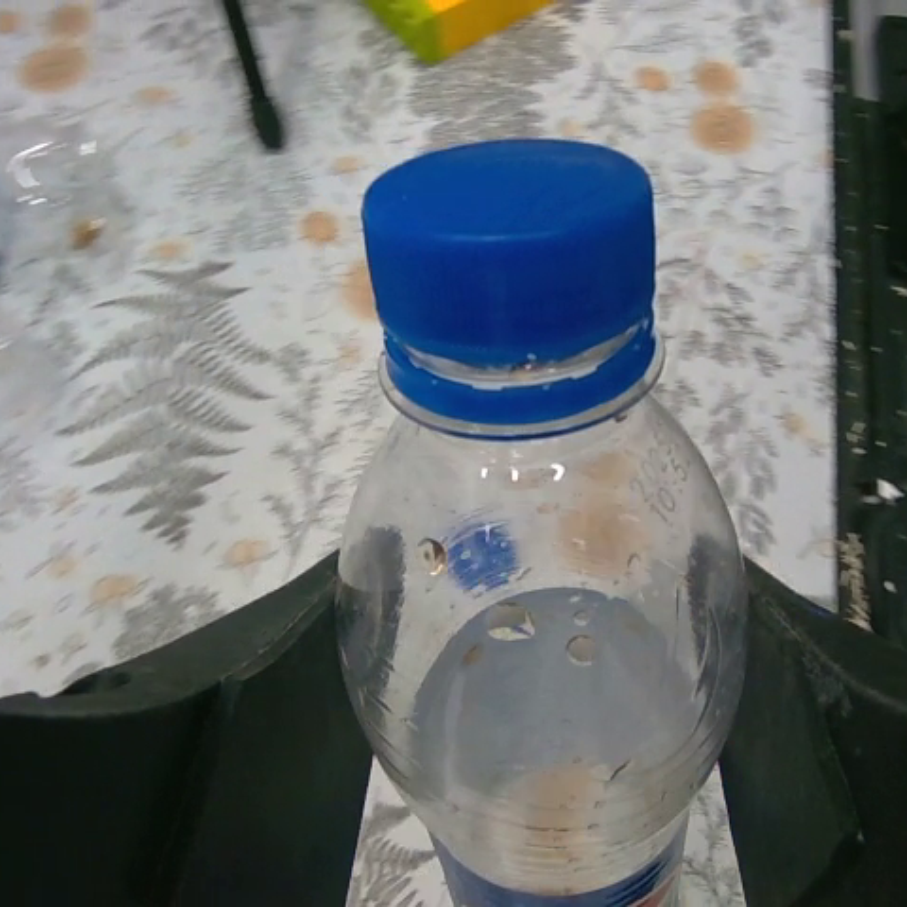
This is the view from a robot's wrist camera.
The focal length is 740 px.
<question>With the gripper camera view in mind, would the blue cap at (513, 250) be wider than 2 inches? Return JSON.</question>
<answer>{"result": false}</answer>
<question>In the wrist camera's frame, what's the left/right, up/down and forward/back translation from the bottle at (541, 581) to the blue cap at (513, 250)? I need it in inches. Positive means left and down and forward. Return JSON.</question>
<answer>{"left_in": 0.1, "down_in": -1.3, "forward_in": -0.8}</answer>
